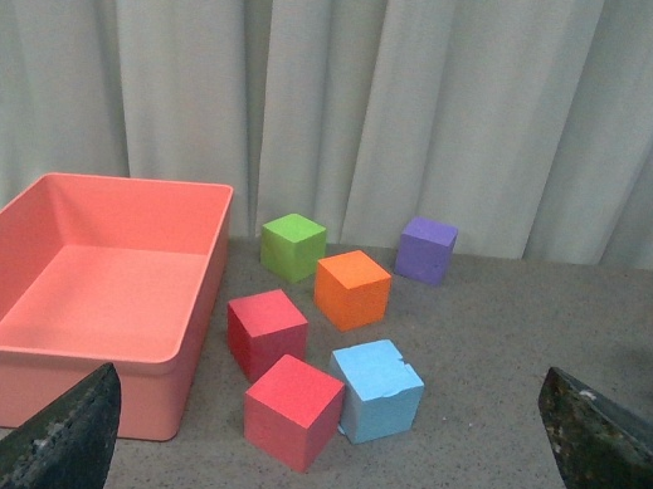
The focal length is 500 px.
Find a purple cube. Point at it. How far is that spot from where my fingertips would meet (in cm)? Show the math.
Where the fingertips would meet: pixel (330, 382), depth ≈ 10.2 cm
Purple cube: pixel (427, 240), depth ≈ 62.8 cm
Forward = object depth − fingertip depth = 62.8 − 10.2 = 52.6 cm
Right of the fingertips ≈ 17.4 cm
Down from the fingertips ≈ -8.2 cm
Total distance = √(forward² + right² + down²) = √(52.6² + 17.4² + (-8.2)²) = 56.0 cm
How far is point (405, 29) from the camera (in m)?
0.551
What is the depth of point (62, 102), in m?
0.633
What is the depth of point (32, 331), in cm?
53.0
